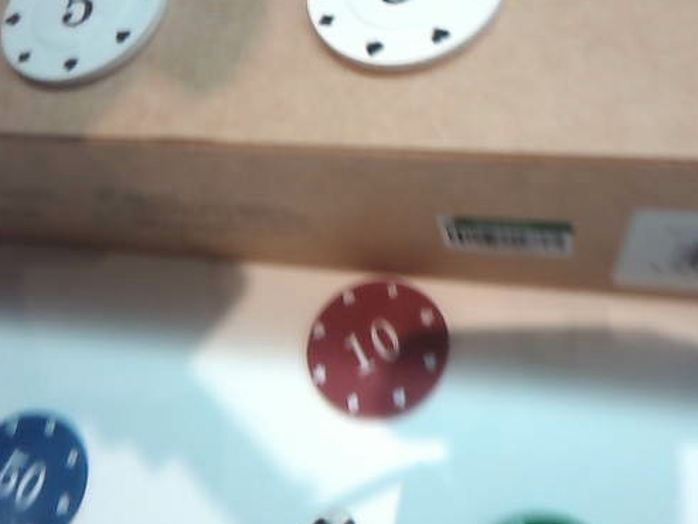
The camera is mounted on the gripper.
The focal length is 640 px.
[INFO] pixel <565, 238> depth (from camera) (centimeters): 13
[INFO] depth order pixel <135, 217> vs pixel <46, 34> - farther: pixel <135, 217>
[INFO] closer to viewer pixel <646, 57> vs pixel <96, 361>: pixel <646, 57>
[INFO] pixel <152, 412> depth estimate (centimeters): 18
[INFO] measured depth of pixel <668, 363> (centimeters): 15
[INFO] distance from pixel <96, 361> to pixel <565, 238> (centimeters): 14
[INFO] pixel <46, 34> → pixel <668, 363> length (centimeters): 16
